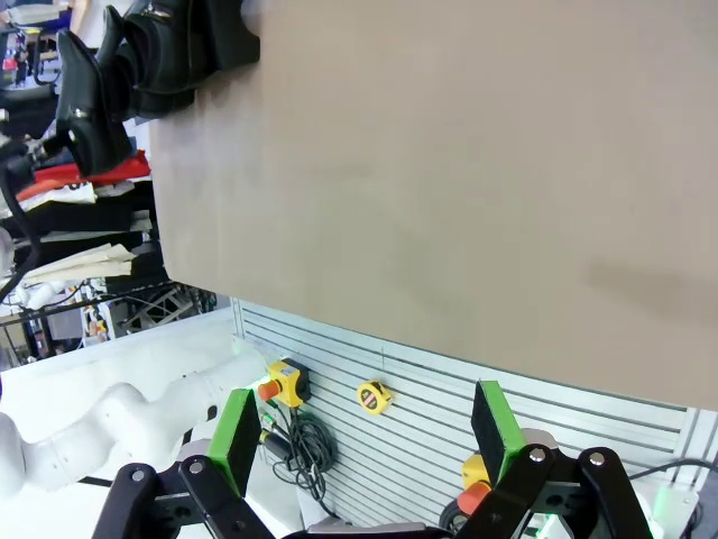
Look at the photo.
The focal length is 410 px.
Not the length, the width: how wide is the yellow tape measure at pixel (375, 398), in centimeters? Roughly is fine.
Probably around 6 cm.
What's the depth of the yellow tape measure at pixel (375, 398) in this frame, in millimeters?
It's 685 mm away.
